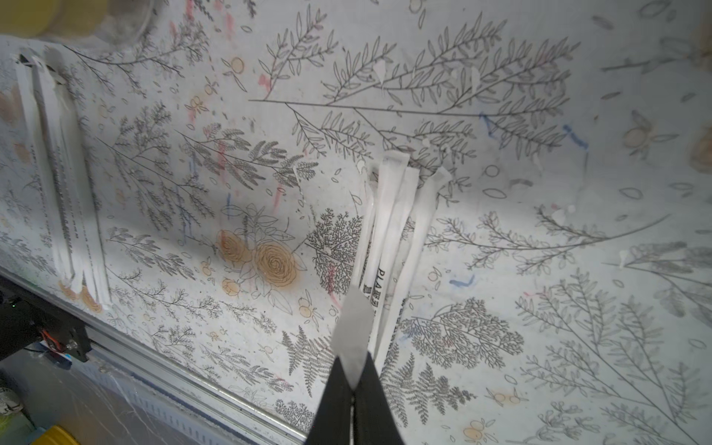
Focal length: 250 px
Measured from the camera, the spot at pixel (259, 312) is 21.9 centimetres away.
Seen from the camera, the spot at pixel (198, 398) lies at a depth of 30.6 centimetres.
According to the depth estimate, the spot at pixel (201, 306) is 24.2 centimetres from the camera.
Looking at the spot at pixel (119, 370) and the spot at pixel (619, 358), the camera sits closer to the spot at pixel (619, 358).
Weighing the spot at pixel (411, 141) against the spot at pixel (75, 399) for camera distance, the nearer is the spot at pixel (411, 141).
